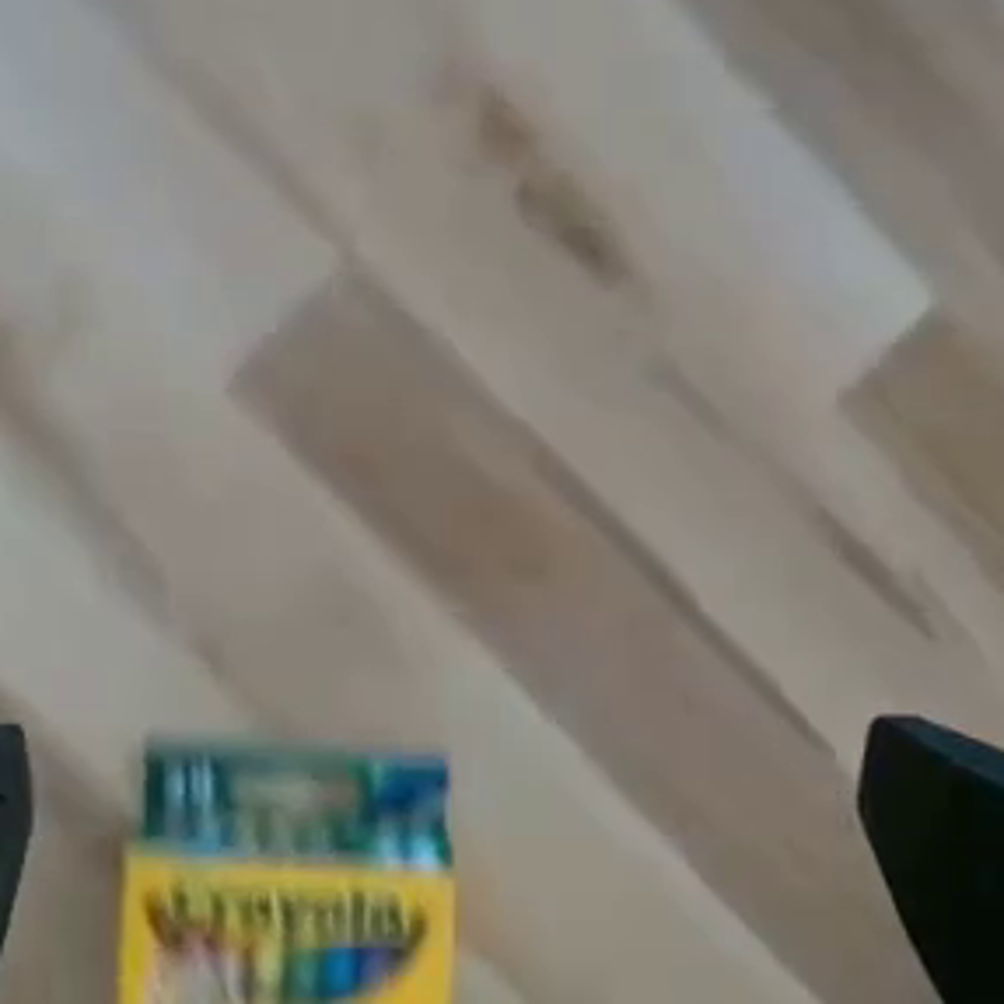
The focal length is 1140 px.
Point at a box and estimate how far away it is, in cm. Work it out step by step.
Location: (278, 988)
Edge pixels: (119, 968), (451, 984)
Span in the image = √((451 - 119)² + (984 - 968)²) = 332 px
Real span ≈ 7.2 cm
Depth = focal length × real span / span in the image = 1140 × 7.2 / 332 = 24.7 cm
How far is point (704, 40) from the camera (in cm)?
25.7
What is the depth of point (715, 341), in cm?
26.7
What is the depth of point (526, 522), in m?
0.271
